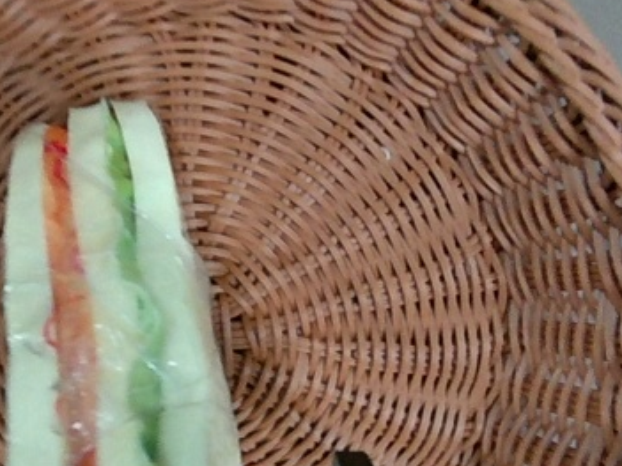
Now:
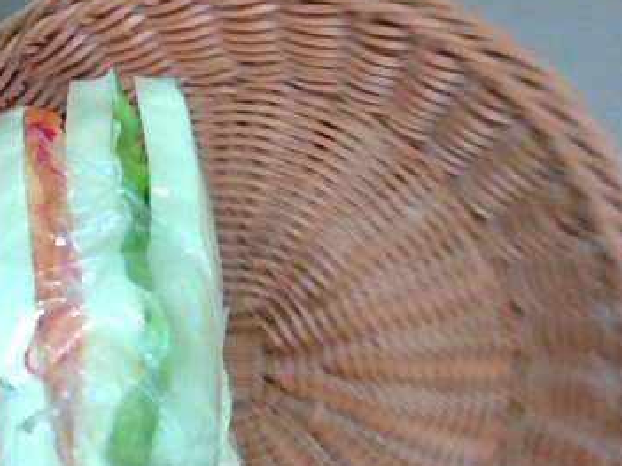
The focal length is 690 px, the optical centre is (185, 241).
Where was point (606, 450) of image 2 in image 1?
[606, 390]
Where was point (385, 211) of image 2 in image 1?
[355, 153]
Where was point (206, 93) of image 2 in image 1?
[141, 31]
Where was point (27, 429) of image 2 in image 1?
moved
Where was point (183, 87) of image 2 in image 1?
[113, 26]
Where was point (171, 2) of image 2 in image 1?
out of view
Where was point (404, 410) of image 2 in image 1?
[387, 367]
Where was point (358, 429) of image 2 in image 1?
[339, 393]
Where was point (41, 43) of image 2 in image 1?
out of view
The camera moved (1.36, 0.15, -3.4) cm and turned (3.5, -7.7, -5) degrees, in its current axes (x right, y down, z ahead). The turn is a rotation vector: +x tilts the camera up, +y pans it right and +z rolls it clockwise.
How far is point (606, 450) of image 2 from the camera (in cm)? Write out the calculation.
Match in image 1: (606, 390)
Lens distortion: small
Without the rotation = (606, 390) rotated by (-3.5, 7.7, 5) degrees = (736, 497)
Shift in x = 736 - 606 = 130 px
Pixels from centre = 736 - 185 = 551 px
Depth = (focal length · move right - pixels from centre · move ahead) / shift = (690 · 1.36 - 551 · (-3.4)) / 130 = (938.4 - (-1873.4)) / 130 = 2811.8 / 130 = 21.6 cm
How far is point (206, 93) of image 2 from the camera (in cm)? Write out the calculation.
Match in image 1: (141, 31)
Lens distortion: small
Without the rotation = (141, 31) rotated by (-3.5, 7.7, 5) degrees = (250, 77)
Shift in x = 250 - 206 = 44 px
Pixels from centre = 250 - 185 = 65 px
Depth = (focal length · move right - pixels from centre · move ahead) / shift = (690 · 1.36 - 65 · (-3.4)) / 44 = (938.4 - (-221)) / 44 = 1159.4 / 44 = 26.4 cm
